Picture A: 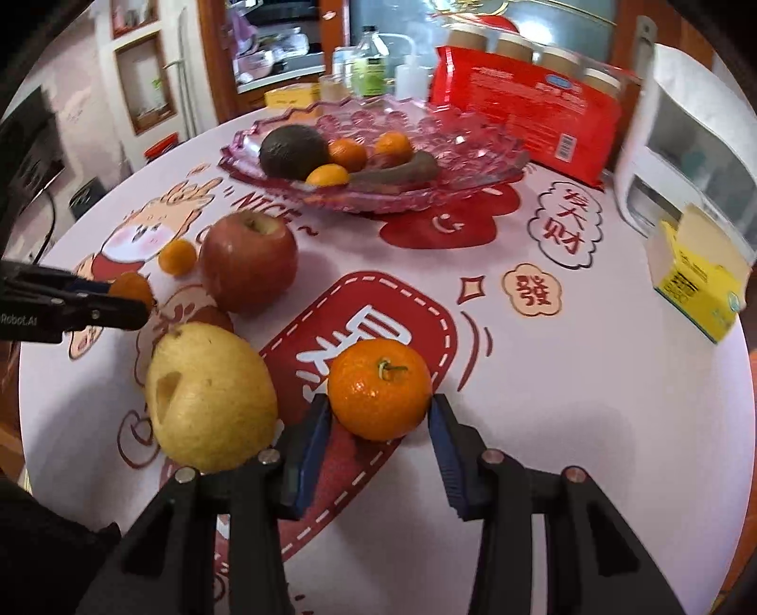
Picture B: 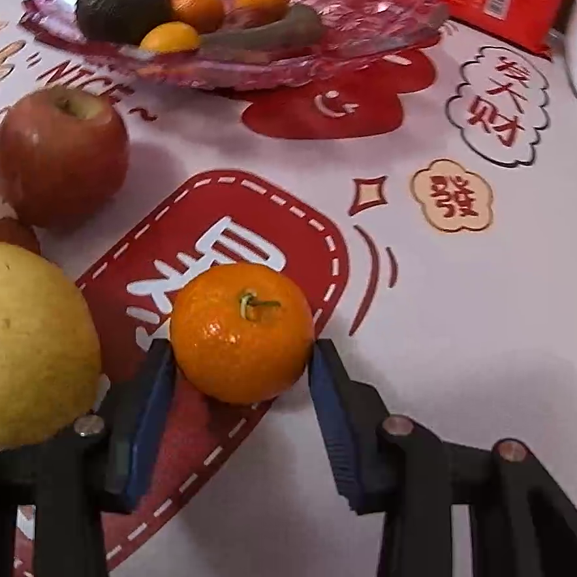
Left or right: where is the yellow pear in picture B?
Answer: left
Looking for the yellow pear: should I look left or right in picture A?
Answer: left
